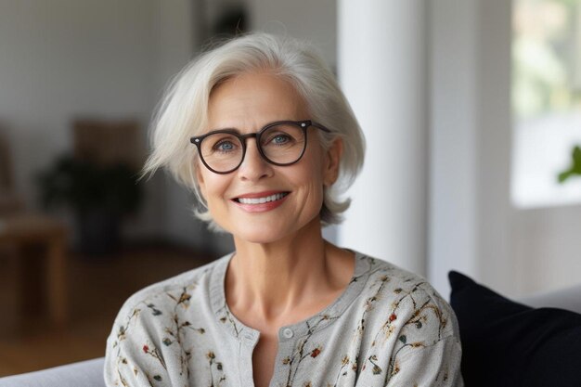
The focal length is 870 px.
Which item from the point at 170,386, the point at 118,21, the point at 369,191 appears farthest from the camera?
the point at 118,21

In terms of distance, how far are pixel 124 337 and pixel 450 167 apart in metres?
2.60

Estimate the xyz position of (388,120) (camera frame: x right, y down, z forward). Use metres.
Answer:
(0.30, -0.23, 2.67)

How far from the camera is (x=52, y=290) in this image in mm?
3479

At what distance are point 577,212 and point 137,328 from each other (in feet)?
11.1

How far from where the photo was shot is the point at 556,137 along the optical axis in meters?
4.59

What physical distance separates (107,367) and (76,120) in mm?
2000

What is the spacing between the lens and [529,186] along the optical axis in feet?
14.6

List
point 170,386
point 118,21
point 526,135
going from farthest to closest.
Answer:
point 526,135 > point 118,21 > point 170,386

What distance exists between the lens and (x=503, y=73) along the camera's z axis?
4.00 m

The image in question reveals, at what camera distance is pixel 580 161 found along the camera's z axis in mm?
2695

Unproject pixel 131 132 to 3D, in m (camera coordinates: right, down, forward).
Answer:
(-0.66, -0.25, 3.58)

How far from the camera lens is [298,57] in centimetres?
160

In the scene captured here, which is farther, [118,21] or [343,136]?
[118,21]

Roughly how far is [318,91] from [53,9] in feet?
6.61

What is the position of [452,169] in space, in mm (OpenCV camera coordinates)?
(730, -109, 3916)

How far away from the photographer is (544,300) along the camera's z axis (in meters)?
1.96

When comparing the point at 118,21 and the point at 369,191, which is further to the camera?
the point at 118,21

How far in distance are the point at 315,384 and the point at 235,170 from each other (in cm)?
40

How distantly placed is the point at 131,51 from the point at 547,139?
2.25m

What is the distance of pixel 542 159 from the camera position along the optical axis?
4.48 metres

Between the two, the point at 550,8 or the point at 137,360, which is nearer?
the point at 137,360

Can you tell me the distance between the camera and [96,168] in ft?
11.5
